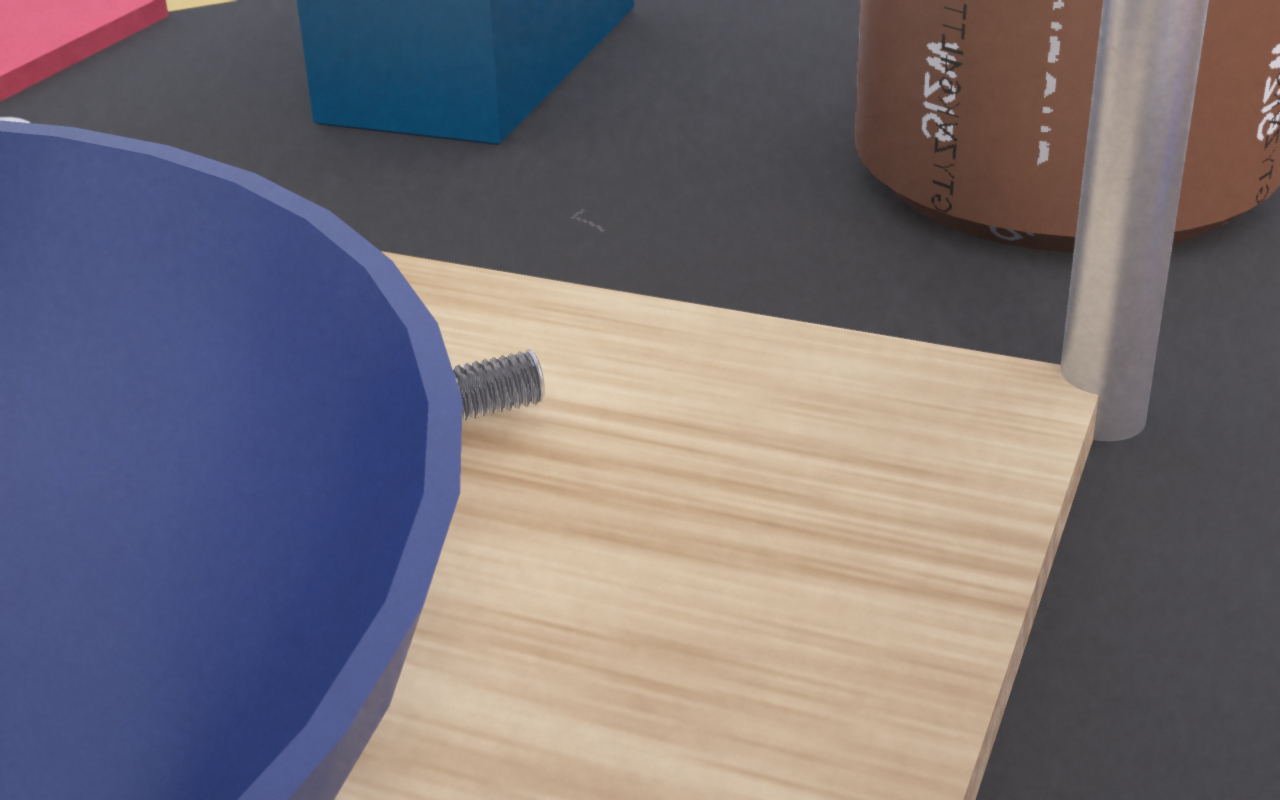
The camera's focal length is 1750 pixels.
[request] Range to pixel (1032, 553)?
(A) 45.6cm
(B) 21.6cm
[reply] B
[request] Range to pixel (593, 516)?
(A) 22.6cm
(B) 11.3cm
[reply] A
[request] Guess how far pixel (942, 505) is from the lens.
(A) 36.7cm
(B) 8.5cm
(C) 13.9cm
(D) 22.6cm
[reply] D
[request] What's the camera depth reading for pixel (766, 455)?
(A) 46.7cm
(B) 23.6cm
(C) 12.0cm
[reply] B
